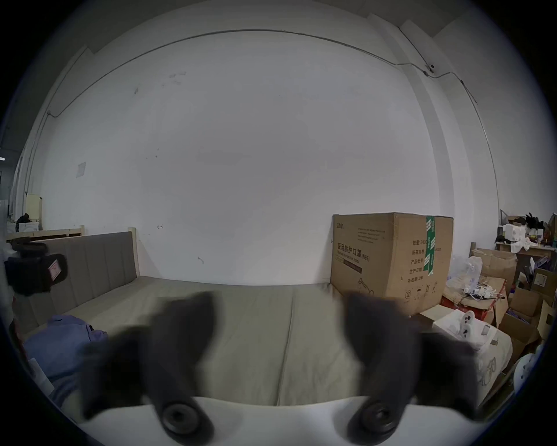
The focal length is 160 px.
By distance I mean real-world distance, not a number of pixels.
**Question:** From point (328, 119), how far is point (369, 254)?
**Answer:** They're about 1.033 m apart.

**Question:** What's the distance from my viewpoint to point (354, 173)?
**Answer:** Looks like 1.121 m.

**Question:** Now find how far point (216, 156) is from point (354, 173).
**Answer:** They're about 1.006 m apart.

**Question:** Give me the range from the camera to point (304, 108).
**Answer:** Depth: 1.069 m.

**Question:** What's the spatial distance between point (380, 180) and point (365, 164)?
**Answer:** ~0.181 m

**Question:** Is it point (369, 254) or point (365, 164) that's closer to the camera?
**Answer:** Point (369, 254) is in front.

